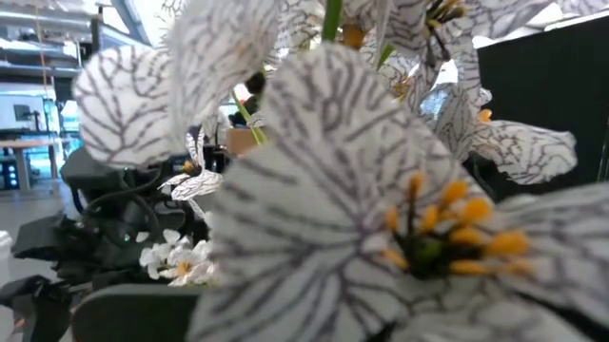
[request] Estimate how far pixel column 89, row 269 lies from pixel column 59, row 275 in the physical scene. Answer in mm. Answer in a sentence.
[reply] The vector from pixel column 59, row 275 to pixel column 89, row 269 has a length of 38 millimetres.
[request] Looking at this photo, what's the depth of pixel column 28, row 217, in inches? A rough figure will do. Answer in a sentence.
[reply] From the viewpoint of this photo, pixel column 28, row 217 is 136 inches away.
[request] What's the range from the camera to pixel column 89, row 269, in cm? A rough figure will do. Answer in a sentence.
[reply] The camera sees pixel column 89, row 269 at a depth of 32 centimetres.
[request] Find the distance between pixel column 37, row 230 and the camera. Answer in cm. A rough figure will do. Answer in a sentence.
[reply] The camera sees pixel column 37, row 230 at a depth of 30 centimetres.
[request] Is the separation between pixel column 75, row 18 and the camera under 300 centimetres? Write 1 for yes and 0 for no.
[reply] 0
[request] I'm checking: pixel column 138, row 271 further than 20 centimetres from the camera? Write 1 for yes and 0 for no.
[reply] 1
